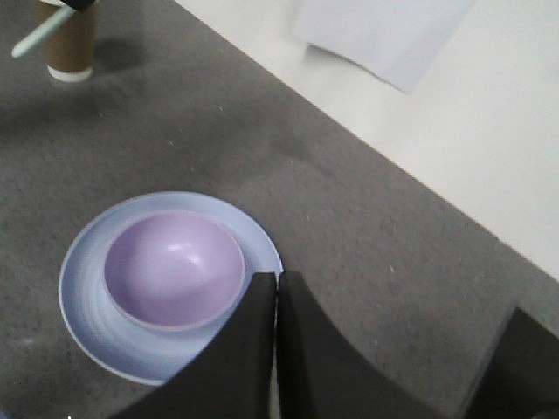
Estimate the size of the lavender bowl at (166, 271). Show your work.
True size ≈ 13.3 cm
Opposite edges: (104, 271), (244, 271)
Apparent size = 244 − 104 = 140 px
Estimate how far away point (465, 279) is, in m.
0.592
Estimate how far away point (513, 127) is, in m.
0.558
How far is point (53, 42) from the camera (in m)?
0.549
